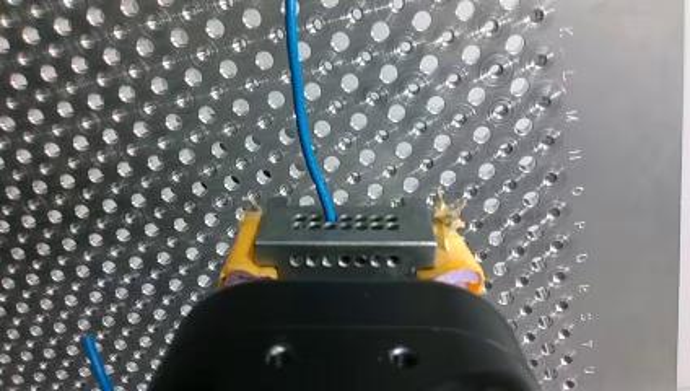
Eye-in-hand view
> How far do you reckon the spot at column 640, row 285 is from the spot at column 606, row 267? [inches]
0.9 inches.
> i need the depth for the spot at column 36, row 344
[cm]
35.9 centimetres.
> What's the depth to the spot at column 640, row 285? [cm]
27.3 centimetres.
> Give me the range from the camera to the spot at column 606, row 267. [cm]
27.1 centimetres.
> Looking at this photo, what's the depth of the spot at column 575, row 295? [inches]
11.1 inches.
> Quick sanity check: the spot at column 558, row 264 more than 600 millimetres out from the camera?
No.
